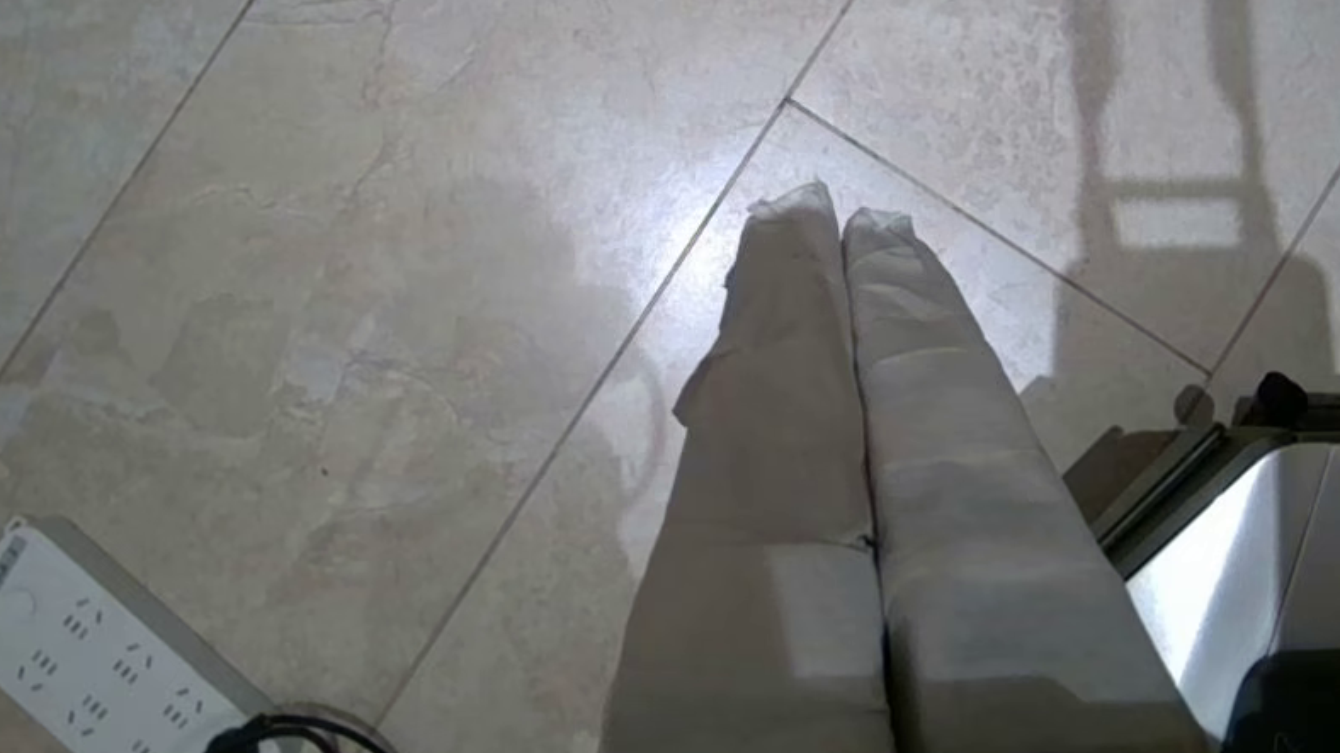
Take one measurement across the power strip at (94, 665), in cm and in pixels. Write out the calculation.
True span ≈ 9.9 cm
Edge pixels: (43, 724), (155, 598)
Span in pixels = √((155 - 43)² + (724 - 598)²) = 169 px
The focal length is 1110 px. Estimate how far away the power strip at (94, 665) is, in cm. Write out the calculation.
Depth = focal length × true span / span in pixels = 1110 × 9.9 / 169 = 65.0 cm
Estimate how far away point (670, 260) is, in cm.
72.1
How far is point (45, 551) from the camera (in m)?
0.687
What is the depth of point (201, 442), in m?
0.714
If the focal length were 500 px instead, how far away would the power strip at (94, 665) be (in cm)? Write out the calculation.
Depth = focal length × true span / span in pixels = 500 × 9.9 / 169 = 29.3 cm
